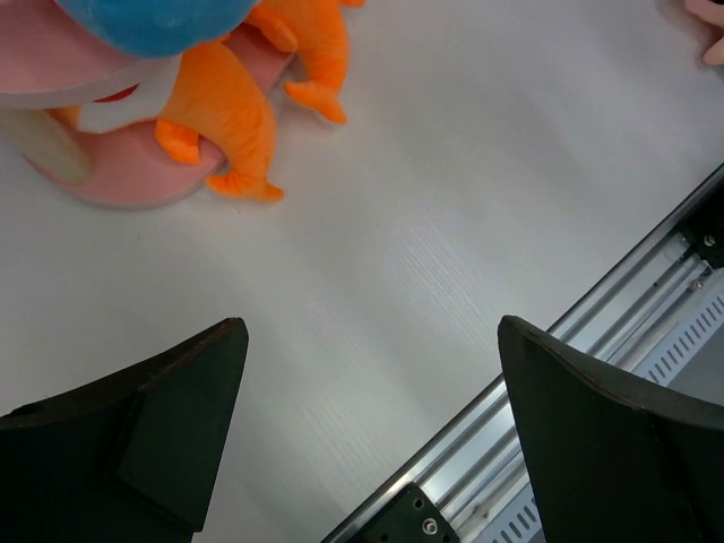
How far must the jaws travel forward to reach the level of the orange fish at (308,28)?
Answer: 0.307 m
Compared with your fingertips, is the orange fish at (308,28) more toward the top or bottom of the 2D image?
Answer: top
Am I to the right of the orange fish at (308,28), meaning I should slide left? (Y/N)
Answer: Y
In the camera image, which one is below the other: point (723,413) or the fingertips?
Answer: point (723,413)
